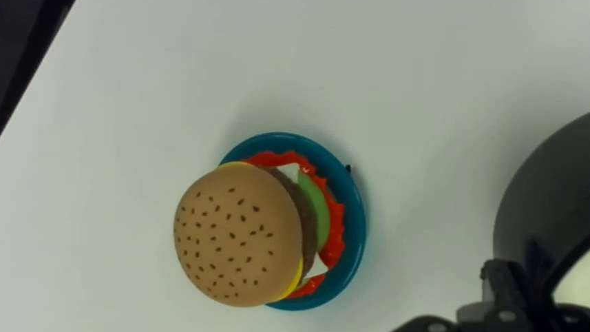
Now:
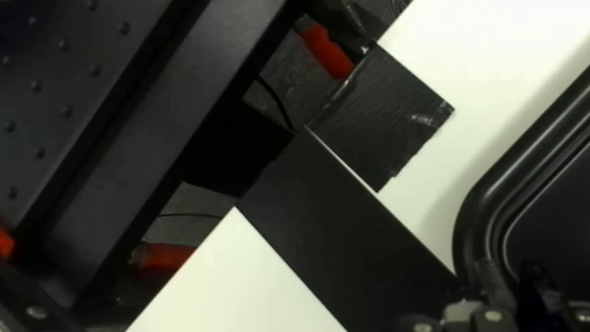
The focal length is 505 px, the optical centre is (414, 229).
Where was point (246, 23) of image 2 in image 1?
out of view
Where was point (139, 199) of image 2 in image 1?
out of view
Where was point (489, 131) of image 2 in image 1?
out of view
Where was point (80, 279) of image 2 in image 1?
out of view
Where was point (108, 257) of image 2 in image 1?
out of view
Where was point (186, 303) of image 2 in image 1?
out of view
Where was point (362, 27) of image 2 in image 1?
out of view
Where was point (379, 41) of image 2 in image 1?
out of view
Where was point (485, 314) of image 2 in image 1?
on the gripper
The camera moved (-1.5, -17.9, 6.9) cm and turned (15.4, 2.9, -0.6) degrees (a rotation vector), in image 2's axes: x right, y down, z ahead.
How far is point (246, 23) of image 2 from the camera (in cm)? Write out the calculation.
In image 1: out of view, so can't triangulate
Depth ≈ 25.4 cm
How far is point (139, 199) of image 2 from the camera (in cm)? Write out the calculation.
In image 1: out of view, so can't triangulate
Depth ≈ 25.8 cm
